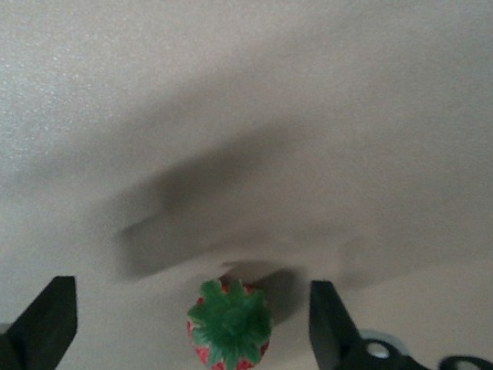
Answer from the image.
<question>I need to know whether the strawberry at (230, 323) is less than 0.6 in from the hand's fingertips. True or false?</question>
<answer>false</answer>
